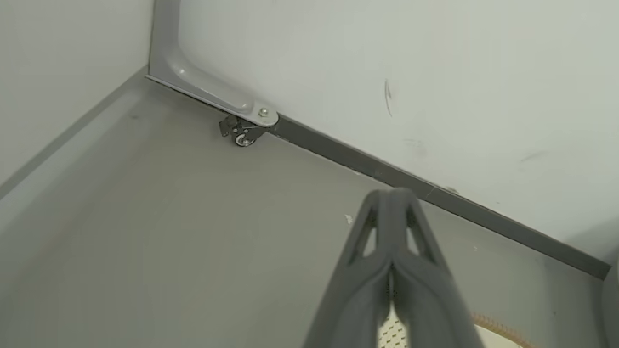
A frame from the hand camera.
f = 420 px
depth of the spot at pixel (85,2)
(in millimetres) 458 mm
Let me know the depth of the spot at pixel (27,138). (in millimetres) 489 mm
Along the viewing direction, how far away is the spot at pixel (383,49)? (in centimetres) 57.7 cm
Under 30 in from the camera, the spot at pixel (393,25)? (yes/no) yes
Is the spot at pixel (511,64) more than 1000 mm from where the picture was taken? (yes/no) no
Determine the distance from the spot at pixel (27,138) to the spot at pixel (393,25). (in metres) 0.443 m
